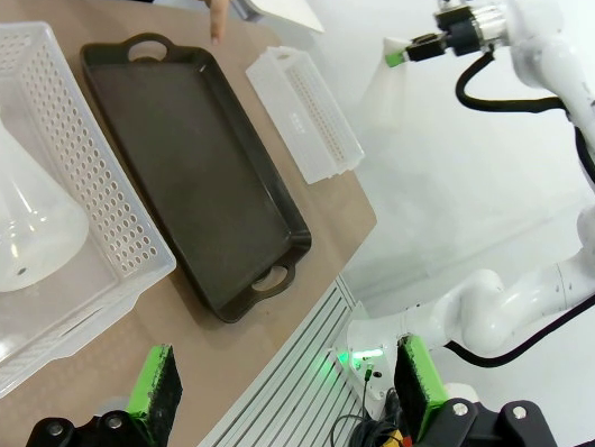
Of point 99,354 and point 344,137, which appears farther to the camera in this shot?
point 344,137

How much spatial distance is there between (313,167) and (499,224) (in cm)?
115.4

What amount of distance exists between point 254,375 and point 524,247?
59.64 inches

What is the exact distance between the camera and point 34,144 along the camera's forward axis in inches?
13.76

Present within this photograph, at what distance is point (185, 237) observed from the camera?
486mm

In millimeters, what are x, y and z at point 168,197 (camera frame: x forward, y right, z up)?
(485, -159, 33)

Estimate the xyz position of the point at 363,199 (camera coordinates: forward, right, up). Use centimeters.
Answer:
(106.1, 17.3, 6.4)

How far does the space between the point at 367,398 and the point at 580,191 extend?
123.5cm

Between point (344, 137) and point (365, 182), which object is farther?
point (365, 182)

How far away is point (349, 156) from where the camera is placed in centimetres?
95.4

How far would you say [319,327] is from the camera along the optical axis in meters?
0.922

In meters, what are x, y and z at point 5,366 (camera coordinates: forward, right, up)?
(0.246, -0.228, -0.112)

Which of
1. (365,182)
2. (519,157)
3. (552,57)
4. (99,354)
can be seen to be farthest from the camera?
(365,182)

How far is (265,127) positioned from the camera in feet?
2.510

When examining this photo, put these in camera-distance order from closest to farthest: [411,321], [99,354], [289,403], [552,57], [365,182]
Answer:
1. [99,354]
2. [552,57]
3. [289,403]
4. [411,321]
5. [365,182]

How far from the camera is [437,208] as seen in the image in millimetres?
1677

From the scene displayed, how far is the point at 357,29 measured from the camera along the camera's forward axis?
4.949ft

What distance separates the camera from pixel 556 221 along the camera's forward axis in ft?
4.900

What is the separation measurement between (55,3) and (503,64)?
1480mm

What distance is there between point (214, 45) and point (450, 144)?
1135mm

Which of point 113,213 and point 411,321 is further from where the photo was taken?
point 411,321

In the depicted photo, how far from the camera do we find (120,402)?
0.999ft

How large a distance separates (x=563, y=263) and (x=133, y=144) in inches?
33.30
